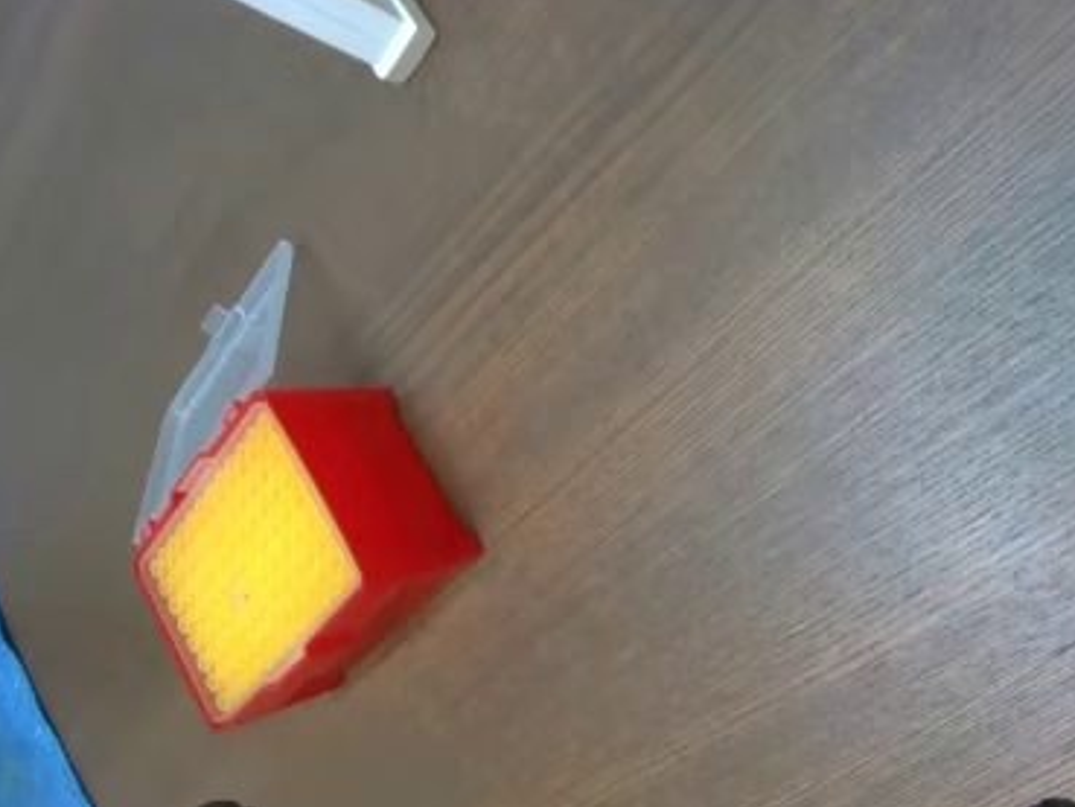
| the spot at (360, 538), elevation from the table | 53 mm |
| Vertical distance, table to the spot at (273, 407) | 57 mm |
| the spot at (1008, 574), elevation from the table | 0 mm |
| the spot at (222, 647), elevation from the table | 58 mm |
